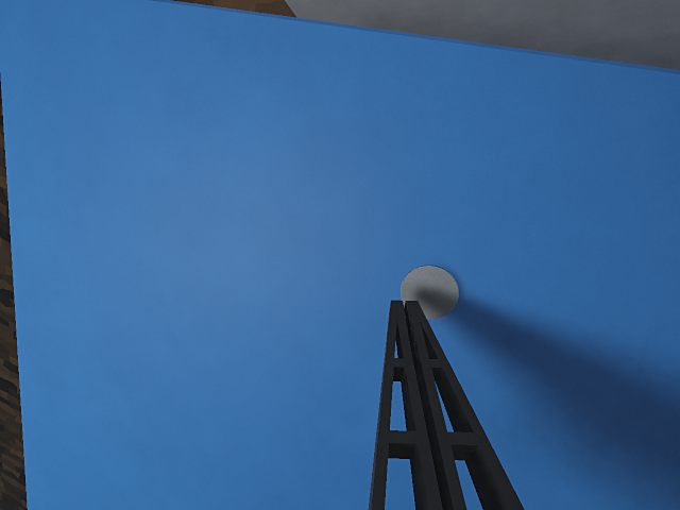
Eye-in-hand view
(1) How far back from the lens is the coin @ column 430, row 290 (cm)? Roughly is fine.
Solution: 12
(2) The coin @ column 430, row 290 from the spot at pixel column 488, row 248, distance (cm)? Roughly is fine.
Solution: 3
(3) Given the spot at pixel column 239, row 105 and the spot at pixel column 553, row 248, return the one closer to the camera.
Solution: spot at pixel column 553, row 248
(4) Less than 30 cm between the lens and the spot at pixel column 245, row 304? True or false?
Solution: True.
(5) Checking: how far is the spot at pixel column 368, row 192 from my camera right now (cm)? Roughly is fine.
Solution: 12
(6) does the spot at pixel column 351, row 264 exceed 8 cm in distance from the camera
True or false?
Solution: True.
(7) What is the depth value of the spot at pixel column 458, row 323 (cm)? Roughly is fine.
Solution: 12
